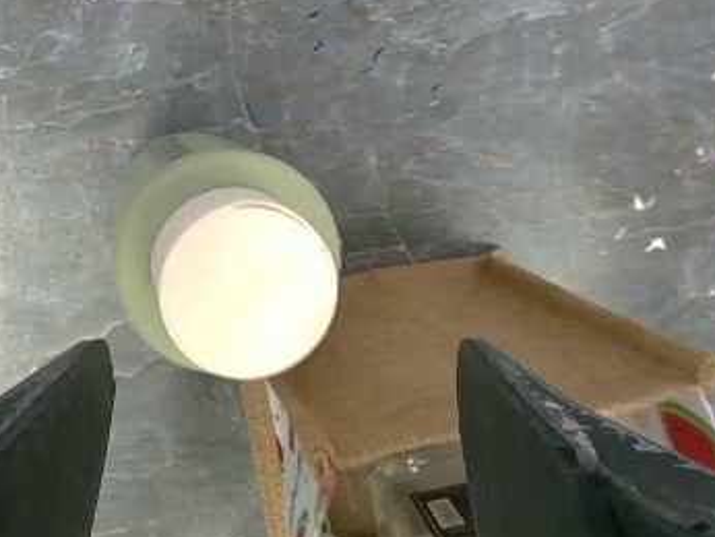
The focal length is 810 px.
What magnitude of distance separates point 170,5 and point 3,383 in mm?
179

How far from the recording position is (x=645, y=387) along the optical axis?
0.257 meters

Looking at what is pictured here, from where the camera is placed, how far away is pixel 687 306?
17.32 inches

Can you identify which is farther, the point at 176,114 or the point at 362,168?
the point at 362,168

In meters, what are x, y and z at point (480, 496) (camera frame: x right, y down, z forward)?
(0.020, 0.037, 0.132)

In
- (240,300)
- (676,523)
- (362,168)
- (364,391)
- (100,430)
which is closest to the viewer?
(676,523)

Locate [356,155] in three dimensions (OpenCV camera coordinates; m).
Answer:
(-0.001, -0.052, 0.370)

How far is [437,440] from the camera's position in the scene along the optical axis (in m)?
0.233

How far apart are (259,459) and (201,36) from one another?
0.638 feet

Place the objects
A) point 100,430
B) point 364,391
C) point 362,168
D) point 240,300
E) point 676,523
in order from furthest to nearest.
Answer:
point 362,168
point 364,391
point 240,300
point 100,430
point 676,523

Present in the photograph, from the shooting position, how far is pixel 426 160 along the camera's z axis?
0.380 meters

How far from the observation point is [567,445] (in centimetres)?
9.7

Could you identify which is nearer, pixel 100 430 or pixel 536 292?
pixel 100 430

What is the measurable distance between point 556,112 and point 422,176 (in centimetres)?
7.4

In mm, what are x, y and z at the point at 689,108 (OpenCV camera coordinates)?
(166, -81, 415)

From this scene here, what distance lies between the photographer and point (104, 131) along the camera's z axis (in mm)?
335

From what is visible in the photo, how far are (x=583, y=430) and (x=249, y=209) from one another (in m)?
0.121

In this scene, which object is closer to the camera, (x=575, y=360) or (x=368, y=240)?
(x=575, y=360)

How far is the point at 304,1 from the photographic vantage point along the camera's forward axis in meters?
0.348

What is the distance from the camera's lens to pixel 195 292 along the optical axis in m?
0.202

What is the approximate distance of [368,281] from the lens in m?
0.368

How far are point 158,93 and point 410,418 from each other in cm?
18.3

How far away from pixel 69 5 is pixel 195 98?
0.064 m
